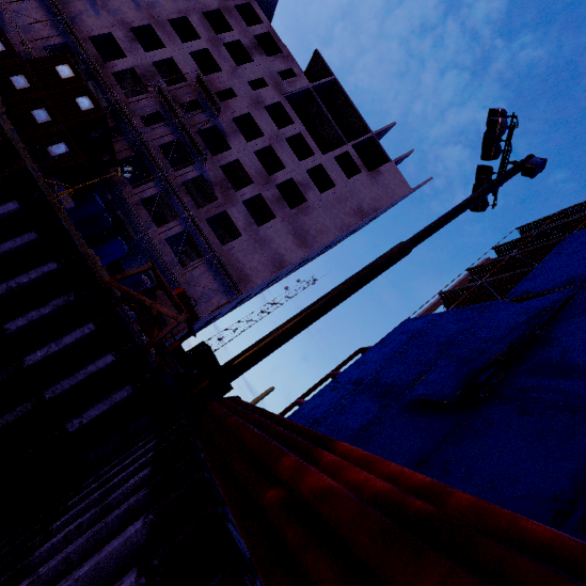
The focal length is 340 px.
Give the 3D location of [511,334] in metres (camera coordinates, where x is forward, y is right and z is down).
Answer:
(13.64, 8.42, 1.58)

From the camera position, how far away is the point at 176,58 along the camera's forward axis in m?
32.5

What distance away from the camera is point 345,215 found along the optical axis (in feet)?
117

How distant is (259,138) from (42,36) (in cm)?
2059

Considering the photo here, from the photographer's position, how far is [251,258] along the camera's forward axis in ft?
102

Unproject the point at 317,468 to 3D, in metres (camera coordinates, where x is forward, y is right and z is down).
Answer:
(1.70, 0.12, 0.85)

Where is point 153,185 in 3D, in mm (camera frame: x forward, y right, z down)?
(29157, -12305, -9484)

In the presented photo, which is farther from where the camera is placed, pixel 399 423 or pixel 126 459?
pixel 399 423

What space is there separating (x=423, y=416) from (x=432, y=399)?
0.78 meters

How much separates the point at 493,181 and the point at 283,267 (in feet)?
77.2

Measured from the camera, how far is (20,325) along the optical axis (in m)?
4.27

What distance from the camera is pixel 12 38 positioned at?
27.4 m

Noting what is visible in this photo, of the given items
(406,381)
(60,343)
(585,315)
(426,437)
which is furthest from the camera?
(406,381)

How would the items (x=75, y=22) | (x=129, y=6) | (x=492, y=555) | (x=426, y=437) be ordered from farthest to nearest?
(x=129, y=6) > (x=75, y=22) > (x=426, y=437) > (x=492, y=555)

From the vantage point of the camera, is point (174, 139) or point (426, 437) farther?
point (174, 139)

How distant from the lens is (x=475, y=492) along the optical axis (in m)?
8.72

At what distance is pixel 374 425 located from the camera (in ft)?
47.4

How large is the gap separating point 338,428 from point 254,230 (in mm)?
20616

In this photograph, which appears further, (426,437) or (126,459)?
(426,437)

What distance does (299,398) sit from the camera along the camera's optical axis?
30243 mm

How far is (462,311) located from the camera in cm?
2058

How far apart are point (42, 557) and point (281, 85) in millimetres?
41632

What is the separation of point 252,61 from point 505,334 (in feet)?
120
